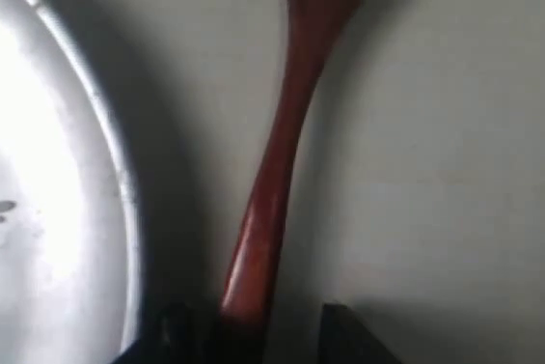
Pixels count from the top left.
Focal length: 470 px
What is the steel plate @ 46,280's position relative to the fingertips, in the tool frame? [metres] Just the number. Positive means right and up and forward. -0.054, 0.013, 0.008
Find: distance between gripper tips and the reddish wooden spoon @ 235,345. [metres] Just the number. 0.009
